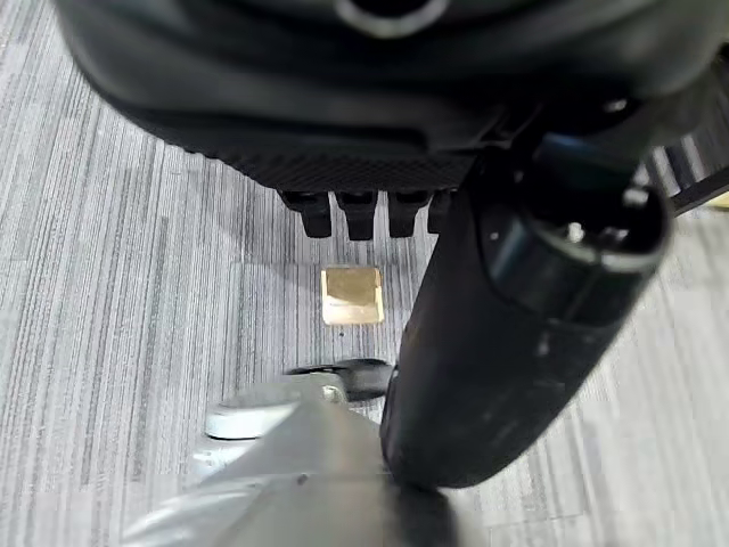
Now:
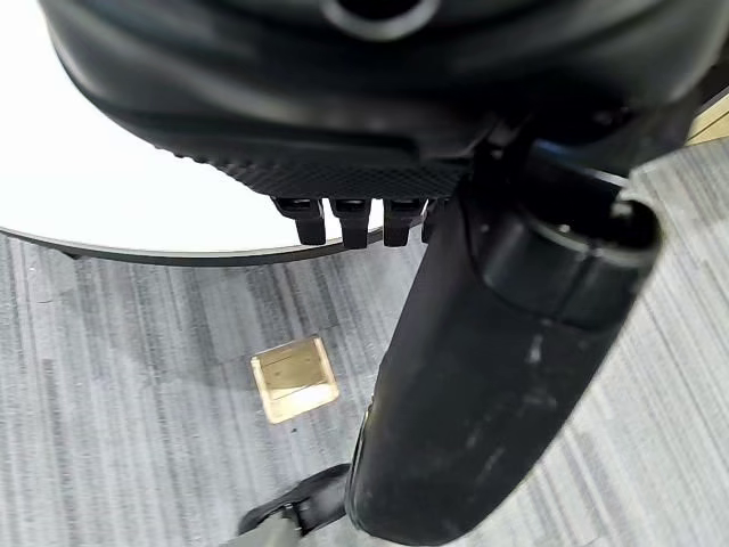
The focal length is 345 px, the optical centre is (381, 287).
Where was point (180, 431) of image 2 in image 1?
[253, 304]
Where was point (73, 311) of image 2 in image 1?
[194, 187]
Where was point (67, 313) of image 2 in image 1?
[189, 188]
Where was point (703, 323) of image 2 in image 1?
[725, 365]
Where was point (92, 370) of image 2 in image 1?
[197, 237]
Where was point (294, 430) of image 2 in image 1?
[341, 334]
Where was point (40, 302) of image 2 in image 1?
[170, 172]
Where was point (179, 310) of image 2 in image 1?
[275, 211]
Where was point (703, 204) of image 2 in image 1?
out of view
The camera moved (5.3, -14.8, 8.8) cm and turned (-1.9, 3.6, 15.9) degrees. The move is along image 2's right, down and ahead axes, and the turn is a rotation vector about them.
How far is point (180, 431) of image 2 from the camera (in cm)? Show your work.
Match in image 1: (253, 304)
Lens distortion: small
Corrected for the turn = (253, 304) rotated by (1.9, -3.6, -15.9) degrees = (237, 331)
Parallax in y = 331 - 431 = -100 px
Pixels from centre = 331 - 287 = 44 px
Depth = (focal length * move down - pixels from centre * move ahead) / parallax = (345 * (-14.8) - 44 * 8.8) / (-100) = (-5106 - 387.2) / (-100) = -5493.2 / (-100) = 54.9 cm
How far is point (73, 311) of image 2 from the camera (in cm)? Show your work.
Match in image 1: (194, 187)
Lens distortion: small
Corrected for the turn = (194, 187) rotated by (1.9, -3.6, -15.9) degrees = (140, 231)
Parallax in y = 231 - 311 = -80 px
Pixels from centre = 231 - 287 = -56 px
Depth = (focal length * move down - pixels from centre * move ahead) / parallax = (345 * (-14.8) - (-56) * 8.8) / (-80) = (-5106 - (-492.8)) / (-80) = -4613.2 / (-80) = 57.7 cm
